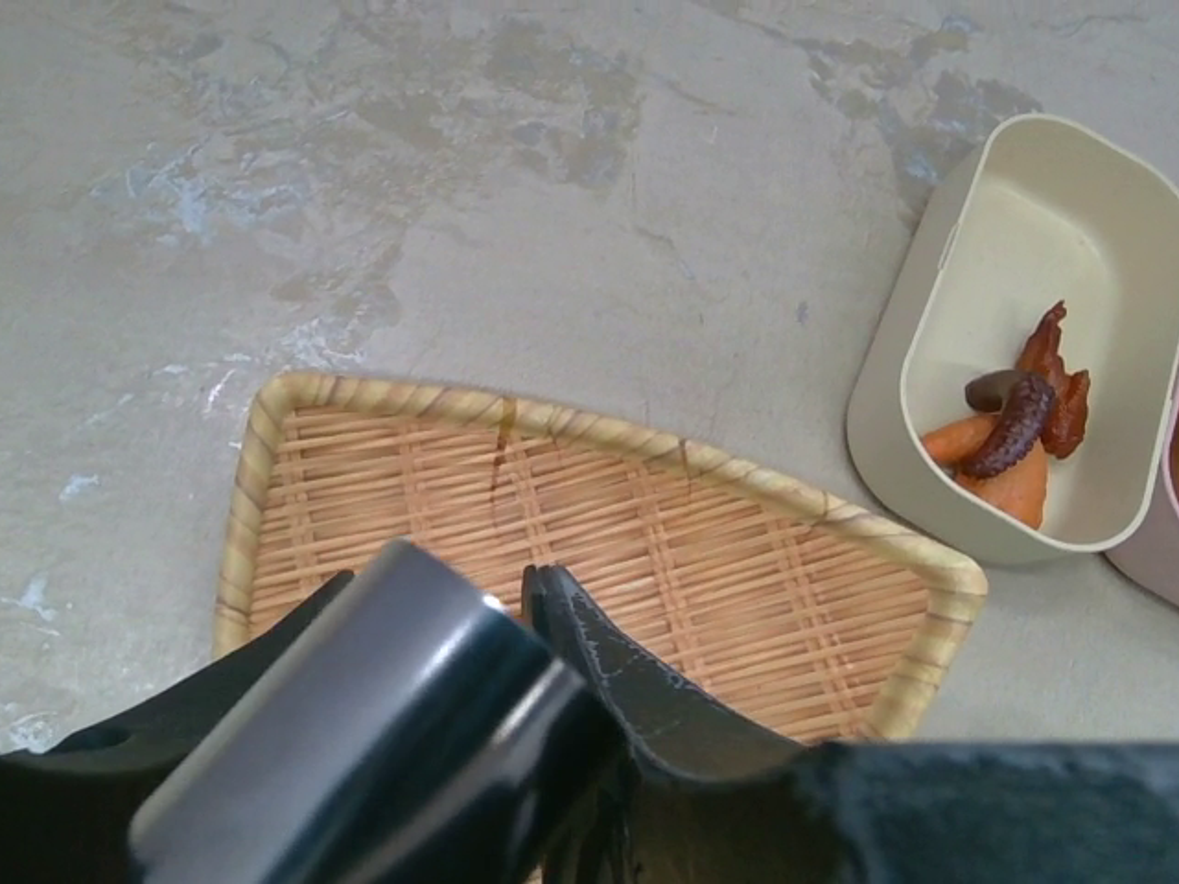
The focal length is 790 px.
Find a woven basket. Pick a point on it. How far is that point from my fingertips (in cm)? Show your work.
Where the fingertips would meet: at (453, 579), depth ≈ 14.8 cm
Woven basket: at (807, 606), depth ≈ 25.6 cm
Forward = object depth - fingertip depth = 25.6 - 14.8 = 10.8 cm
Right of the fingertips ≈ 10.9 cm
Down from the fingertips ≈ 2.7 cm
Straight-line distance = sqrt(forward^2 + right^2 + down^2) = sqrt(10.8^2 + 10.9^2 + 2.7^2) = 15.6 cm
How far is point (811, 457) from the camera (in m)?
0.31
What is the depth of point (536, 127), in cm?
34.1
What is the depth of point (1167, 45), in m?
0.42
